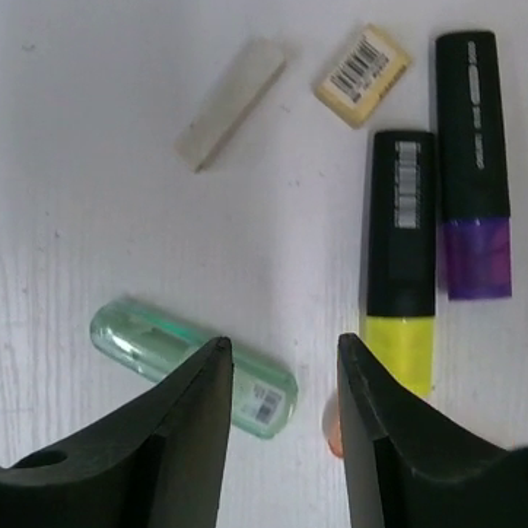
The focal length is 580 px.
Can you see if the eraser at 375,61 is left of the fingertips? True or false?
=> False
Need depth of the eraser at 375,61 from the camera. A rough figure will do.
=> About 8 in
